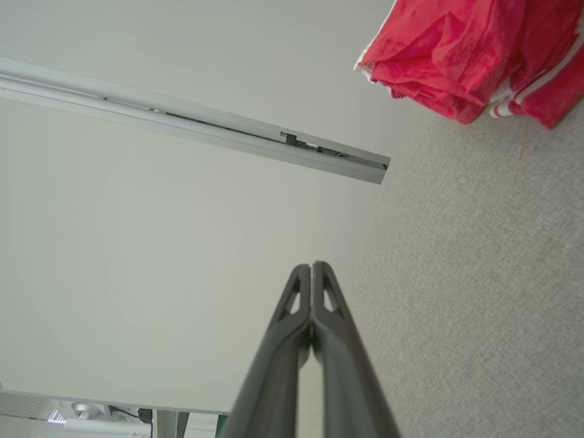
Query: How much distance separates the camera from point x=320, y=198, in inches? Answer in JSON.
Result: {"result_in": 28.9}
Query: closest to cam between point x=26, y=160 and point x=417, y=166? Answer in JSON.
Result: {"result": "point x=417, y=166"}
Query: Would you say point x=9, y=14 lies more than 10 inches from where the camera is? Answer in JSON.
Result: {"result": true}
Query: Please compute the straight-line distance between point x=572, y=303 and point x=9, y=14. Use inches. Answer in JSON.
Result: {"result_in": 36.4}
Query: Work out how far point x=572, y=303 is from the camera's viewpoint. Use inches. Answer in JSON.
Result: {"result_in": 5.6}
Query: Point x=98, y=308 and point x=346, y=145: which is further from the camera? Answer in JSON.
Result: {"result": "point x=98, y=308"}
